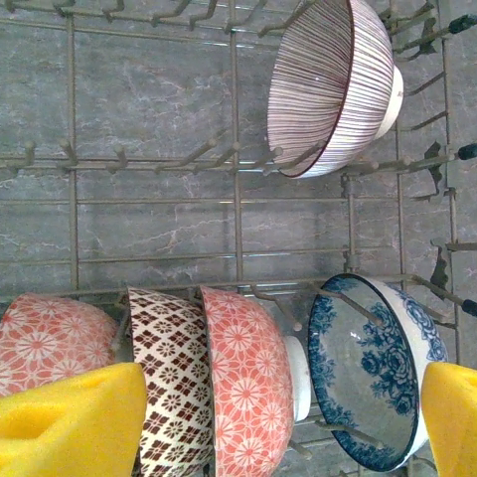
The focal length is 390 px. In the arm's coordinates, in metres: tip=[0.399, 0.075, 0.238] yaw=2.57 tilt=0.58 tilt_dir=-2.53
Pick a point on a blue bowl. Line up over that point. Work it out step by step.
Blue bowl: pixel (374, 373)
Where the gripper would land: (234, 322)
Gap right in the image ≈ 0.111 m
Gap up in the image ≈ -0.051 m
Image right, in the arm's axes = (cos(yaw), sin(yaw)) = (cos(2.57), sin(2.57)) = (-0.841, 0.541)
Image up, in the arm's axes = (-sin(yaw), cos(yaw)) = (-0.541, -0.841)
Move = gap right · image right + gap up · image up = 0.111 · (-0.841, 0.541) + (-0.051) · (-0.541, -0.841) = (-0.066, 0.103) m
Target = tip + move = (0.399, 0.075) + (-0.066, 0.103) = (0.333, 0.178) m
Distance to move = √((-0.066)² + 0.103²) = 0.122 m
Lined up to begin with (within 0.02 m)? 0.122 ≥ 0.02, so no
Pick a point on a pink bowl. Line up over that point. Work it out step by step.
Pink bowl: pixel (250, 378)
Where the gripper would land: (234, 322)
Gap right in the image ≈ 0.006 m
Gap up in the image ≈ -0.024 m
Image right, in the arm's axes = (cos(yaw), sin(yaw)) = (cos(2.57), sin(2.57)) = (-0.841, 0.541)
Image up, in the arm's axes = (-sin(yaw), cos(yaw)) = (-0.541, -0.841)
Move = gap right · image right + gap up · image up = 0.006 · (-0.841, 0.541) + (-0.024) · (-0.541, -0.841) = (0.008, 0.023) m
Target = tip + move = (0.399, 0.075) + (0.008, 0.023) = (0.407, 0.098) m
Distance to move = √(0.008² + 0.023²) = 0.024 m
Lined up to begin with (within 0.02 m)? 0.024 ≥ 0.02, so no
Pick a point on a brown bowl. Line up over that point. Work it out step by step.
Brown bowl: pixel (171, 382)
Where the gripper would land: (234, 322)
Gap right in the image ≈ -0.030 m
Gap up in the image ≈ -0.026 m
Image right, in the arm's axes = (cos(yaw), sin(yaw)) = (cos(2.57), sin(2.57)) = (-0.841, 0.541)
Image up, in the arm's axes = (-sin(yaw), cos(yaw)) = (-0.541, -0.841)
Move = gap right · image right + gap up · image up = -0.030 · (-0.841, 0.541) + (-0.026) · (-0.541, -0.841) = (0.039, 0.006) m
Target = tip + move = (0.399, 0.075) + (0.039, 0.006) = (0.438, 0.081) m
Distance to move = √(0.039² + 0.006²) = 0.039 m
Lined up to begin with (within 0.02 m)? 0.039 ≥ 0.02, so no
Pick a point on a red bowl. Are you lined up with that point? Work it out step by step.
Red bowl: pixel (46, 343)
Where the gripper would land: (234, 322)
Gap right in the image ≈ -0.081 m
Gap up in the image ≈ -0.004 m
Image right, in the arm's axes = (cos(yaw), sin(yaw)) = (cos(2.57), sin(2.57)) = (-0.841, 0.541)
Image up, in the arm's axes = (-sin(yaw), cos(yaw)) = (-0.541, -0.841)
Move = gap right · image right + gap up · image up = -0.081 · (-0.841, 0.541) + (-0.004) · (-0.541, -0.841) = (0.070, -0.040) m
Target = tip + move = (0.399, 0.075) + (0.070, -0.040) = (0.469, 0.035) m
Distance to move = √(0.070² + (-0.040)²) = 0.081 m
Lined up (within 0.02 m)? 0.081 ≥ 0.02, so no
